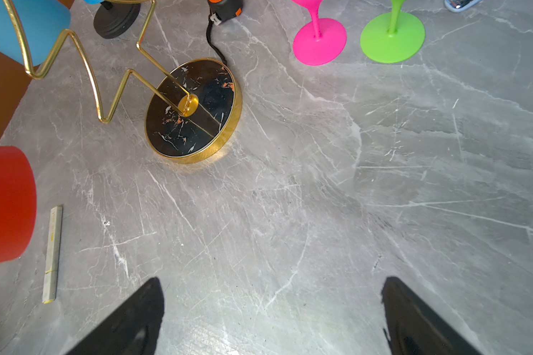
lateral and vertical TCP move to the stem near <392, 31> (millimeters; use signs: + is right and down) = [144, -81]
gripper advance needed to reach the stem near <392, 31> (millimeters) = 268
